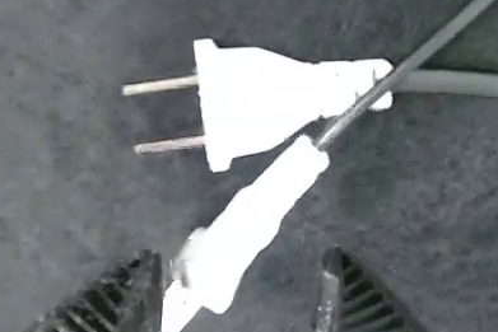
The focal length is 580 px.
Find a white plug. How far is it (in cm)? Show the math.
Location: (259, 96)
Edge pixels: (248, 154), (261, 48)
Apparent span = sqrt((261 - 248)^2 + (154 - 48)^2) = 107 px
Physical span: about 2.4 cm
Distance = focal length * physical span / apparent span = 580 * 2.4 / 107 = 13.0 cm
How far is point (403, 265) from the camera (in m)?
0.145
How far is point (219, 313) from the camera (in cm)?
15.6
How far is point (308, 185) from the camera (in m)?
0.134
